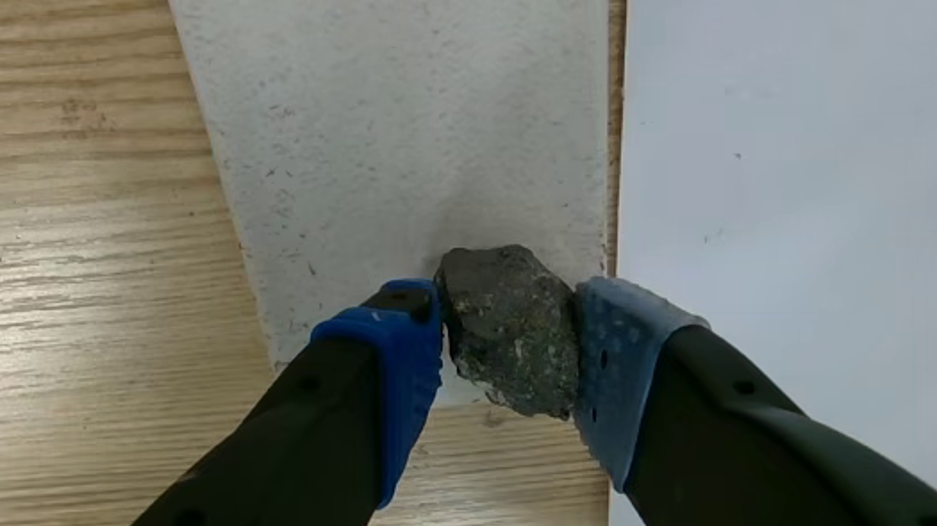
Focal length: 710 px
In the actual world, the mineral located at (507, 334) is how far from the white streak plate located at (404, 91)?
44 mm
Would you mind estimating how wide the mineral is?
22 mm
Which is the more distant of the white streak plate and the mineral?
the mineral
